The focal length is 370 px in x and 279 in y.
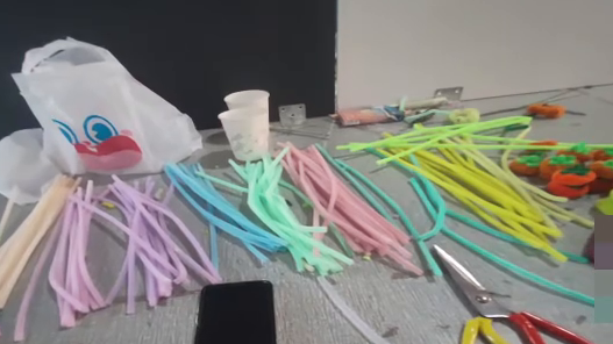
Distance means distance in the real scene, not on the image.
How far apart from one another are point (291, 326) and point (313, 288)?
56 mm

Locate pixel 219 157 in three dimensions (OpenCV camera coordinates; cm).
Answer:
(-14.8, -3.0, 63.7)

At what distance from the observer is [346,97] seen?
2.492 ft

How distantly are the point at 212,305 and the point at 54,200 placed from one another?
1.192ft

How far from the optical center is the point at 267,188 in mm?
469

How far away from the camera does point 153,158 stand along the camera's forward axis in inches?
22.89

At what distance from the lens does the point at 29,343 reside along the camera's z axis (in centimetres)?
27.4

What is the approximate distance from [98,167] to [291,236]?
38.3cm

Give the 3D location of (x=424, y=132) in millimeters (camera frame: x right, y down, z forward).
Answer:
(182, -74, 637)

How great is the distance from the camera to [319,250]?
1.147 ft

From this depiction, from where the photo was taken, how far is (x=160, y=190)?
1.720 feet

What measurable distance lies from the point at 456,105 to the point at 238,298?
64.1 centimetres

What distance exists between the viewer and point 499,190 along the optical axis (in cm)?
44.7

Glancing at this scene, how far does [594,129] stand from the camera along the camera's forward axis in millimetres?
613

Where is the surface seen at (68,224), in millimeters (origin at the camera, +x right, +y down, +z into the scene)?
(-313, 86, 450)

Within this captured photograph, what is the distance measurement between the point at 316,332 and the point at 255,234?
0.163 metres

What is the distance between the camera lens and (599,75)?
0.810 meters
